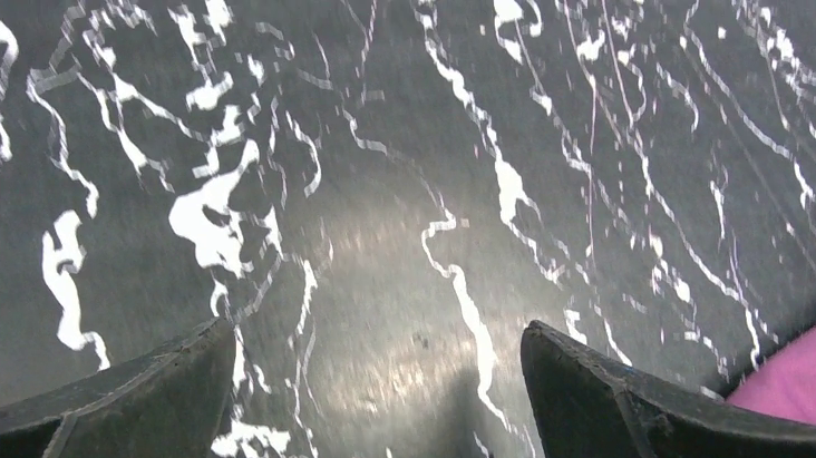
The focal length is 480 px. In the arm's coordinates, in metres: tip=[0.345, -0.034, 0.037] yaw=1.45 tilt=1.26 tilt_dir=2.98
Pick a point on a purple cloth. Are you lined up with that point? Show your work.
Purple cloth: pixel (813, 373)
Going straight down, the gripper lands at: (367, 350)
Offset right in the image ~ 0.157 m
Offset up in the image ~ -0.009 m
Image right, in the arm's axes = (cos(yaw), sin(yaw)) = (cos(1.45), sin(1.45)) = (0.121, 0.993)
Image up, in the arm's axes = (-sin(yaw), cos(yaw)) = (-0.993, 0.121)
Move = offset right * image right + offset up * image up = 0.157 * (0.121, 0.993) + (-0.009) * (-0.993, 0.121) = (0.028, 0.155) m
Goal = tip + move = (0.345, -0.034) + (0.028, 0.155) = (0.373, 0.121) m
Length of the move = sqrt(0.028**2 + 0.155**2) = 0.158 m
Lined up (within 0.02 m)? 0.158 >= 0.02, so no
